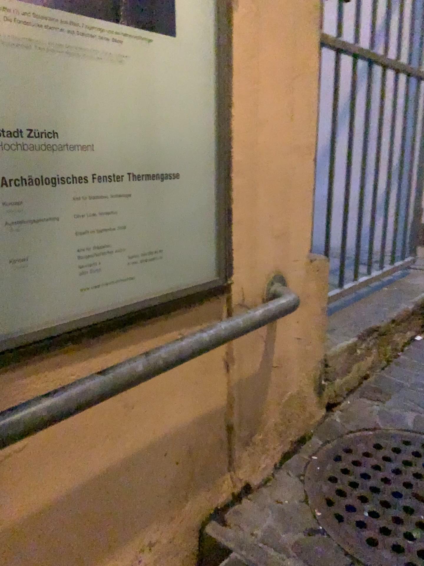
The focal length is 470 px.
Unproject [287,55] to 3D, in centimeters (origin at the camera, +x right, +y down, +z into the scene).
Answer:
(16, -48, 101)

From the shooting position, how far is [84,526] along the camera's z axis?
31.3 inches

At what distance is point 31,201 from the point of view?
0.64 metres

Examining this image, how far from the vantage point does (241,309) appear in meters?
1.02

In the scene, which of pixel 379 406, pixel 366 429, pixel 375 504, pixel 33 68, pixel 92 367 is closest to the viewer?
pixel 33 68

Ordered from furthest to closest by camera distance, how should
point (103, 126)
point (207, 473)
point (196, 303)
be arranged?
point (207, 473) → point (196, 303) → point (103, 126)

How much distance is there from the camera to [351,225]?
2.57m

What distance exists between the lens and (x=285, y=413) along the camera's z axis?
1246 millimetres

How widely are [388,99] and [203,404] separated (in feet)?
6.26

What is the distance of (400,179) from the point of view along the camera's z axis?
2215 mm

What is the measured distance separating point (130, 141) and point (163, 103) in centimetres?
9

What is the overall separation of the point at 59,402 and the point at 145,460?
323 mm

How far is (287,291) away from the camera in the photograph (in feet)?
3.60

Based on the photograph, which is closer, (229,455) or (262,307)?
(262,307)

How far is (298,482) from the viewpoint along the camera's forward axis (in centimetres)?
118

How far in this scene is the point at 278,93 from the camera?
101 centimetres

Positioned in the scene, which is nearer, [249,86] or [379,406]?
[249,86]

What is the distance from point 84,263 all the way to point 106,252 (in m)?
0.04

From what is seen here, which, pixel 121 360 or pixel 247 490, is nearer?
pixel 121 360

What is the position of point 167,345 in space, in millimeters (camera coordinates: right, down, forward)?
(-70, 110, 764)

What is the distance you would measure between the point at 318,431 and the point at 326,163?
5.63ft

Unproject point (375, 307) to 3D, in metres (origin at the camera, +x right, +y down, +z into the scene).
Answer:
(0.63, 0.12, 1.82)

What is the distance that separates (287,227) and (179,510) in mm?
669
